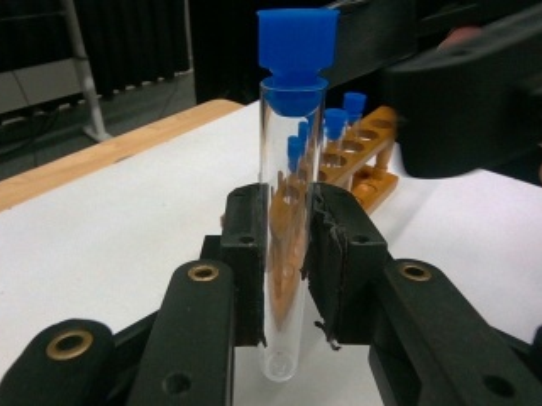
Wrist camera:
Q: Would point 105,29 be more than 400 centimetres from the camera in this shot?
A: no
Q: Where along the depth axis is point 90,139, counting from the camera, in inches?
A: approx. 71.2 inches
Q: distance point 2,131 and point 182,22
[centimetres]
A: approx. 130.2 centimetres
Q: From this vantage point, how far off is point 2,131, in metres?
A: approx. 1.831 metres
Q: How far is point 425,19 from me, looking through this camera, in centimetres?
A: approx. 12.9 centimetres
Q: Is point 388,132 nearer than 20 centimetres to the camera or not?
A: no
